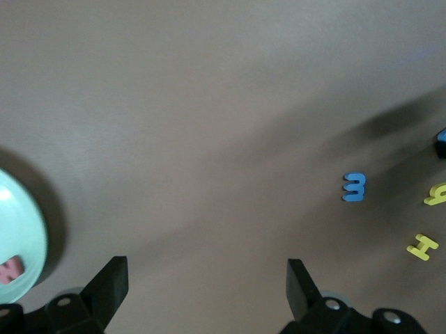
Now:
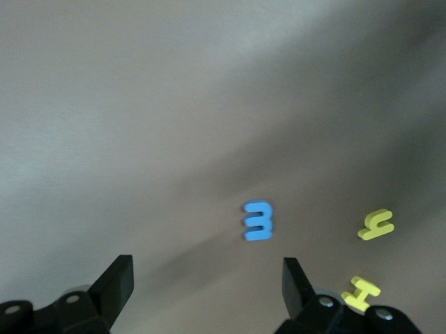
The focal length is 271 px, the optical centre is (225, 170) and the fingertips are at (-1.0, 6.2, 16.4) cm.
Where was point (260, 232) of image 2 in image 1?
[355, 195]
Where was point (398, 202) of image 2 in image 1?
out of view
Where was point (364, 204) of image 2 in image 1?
[431, 177]
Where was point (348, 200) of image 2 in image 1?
[419, 174]
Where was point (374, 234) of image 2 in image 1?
[437, 201]
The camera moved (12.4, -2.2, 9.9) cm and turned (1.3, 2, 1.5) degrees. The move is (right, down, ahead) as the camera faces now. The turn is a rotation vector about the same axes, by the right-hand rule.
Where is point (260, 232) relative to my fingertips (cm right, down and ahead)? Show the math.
Match in image 1: (355, 195)
Lens distortion: small
With the camera's turn undone = (355, 195) rotated by (-1.3, -2, -1.5) degrees = (344, 198)
Disparity in x = 344 − 260 = 84 px
Pixels from centre = 344 − 225 = 119 px
Depth = (focal length × move right − pixels from centre × move ahead) ÷ disparity = (271 × 12.4 − 119 × 9.9) ÷ 84 = (3360.4 − 1178.1) ÷ 84 = 2182.3 ÷ 84 = 26.0 cm
Right of the camera = (x − centre x) × depth ÷ focal length = (260 − 225) × 26.0 ÷ 271 = 3.4 cm
Down from the camera = (y − centre y) × depth ÷ focal length = (232 − 170) × 26.0 ÷ 271 = 5.9 cm
Offset = (right, down, depth) − fingertips = (3.4, 5.9, 26.0) − (-1.0, 6.2, 16.4) = (4.4, -0.3, 9.6) cm
Between the fingers? no
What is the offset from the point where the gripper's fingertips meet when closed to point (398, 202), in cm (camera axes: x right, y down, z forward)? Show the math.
Match in image 1: out of view, so can't triangulate
Depth by eye ≈ 27.1 cm
Right of the camera ≈ 17.5 cm
Down from the camera ≈ 3.3 cm
Offset = (right, down, depth) − fingertips = (17.5, 3.3, 27.1) − (-1.0, 6.2, 16.4) = (18.5, -2.9, 10.7) cm
Between the fingers? no
